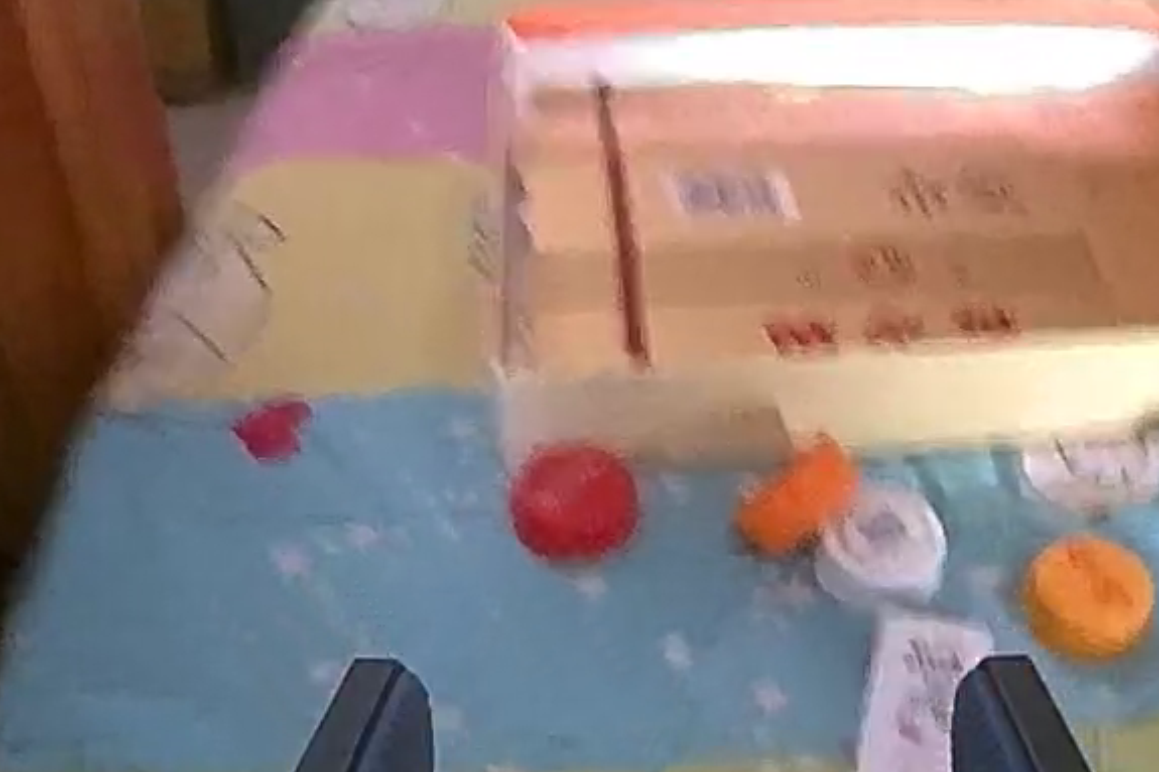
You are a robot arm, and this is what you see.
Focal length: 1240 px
<question>Give the depth of the round white cap at (x=883, y=545) relative to the camera. No need to be exact.</question>
<answer>That's 279 millimeters.</answer>
<question>Give the depth of the round red cap at (x=575, y=504) relative to the camera. No need to be exact.</question>
<answer>That's 286 millimeters.</answer>
<question>Give the depth of the bigger orange cap at (x=1089, y=595) relative to the camera. No need to be exact.</question>
<answer>That's 267 millimeters.</answer>
<question>Give the depth of the small orange cap at (x=793, y=500) relative to the camera. No need to be exact.</question>
<answer>That's 278 millimeters.</answer>
<question>How wide should I open the fingers to get around the round white cap at (x=883, y=545)? No need to be exact.</question>
<answer>Probably around 29 millimeters.</answer>
